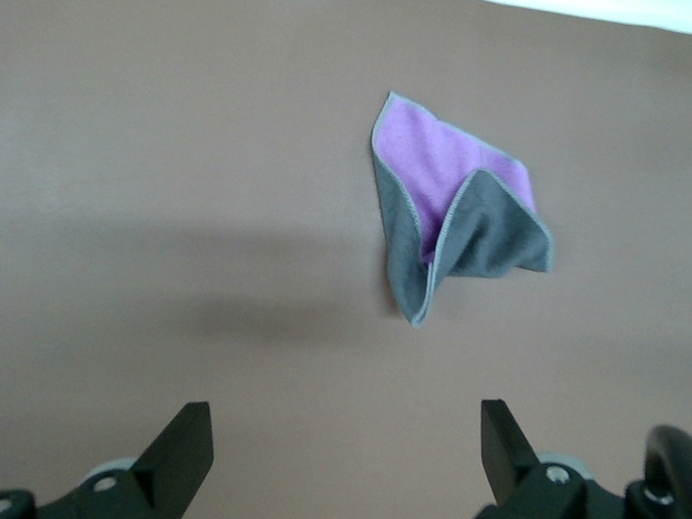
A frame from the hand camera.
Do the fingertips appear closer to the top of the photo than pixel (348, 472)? Yes
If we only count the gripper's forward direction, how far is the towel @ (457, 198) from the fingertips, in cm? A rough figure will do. Approx. 29 cm
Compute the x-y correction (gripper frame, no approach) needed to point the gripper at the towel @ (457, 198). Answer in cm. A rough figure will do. Right 9 cm, then up 7 cm
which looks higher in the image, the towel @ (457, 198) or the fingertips The towel @ (457, 198)
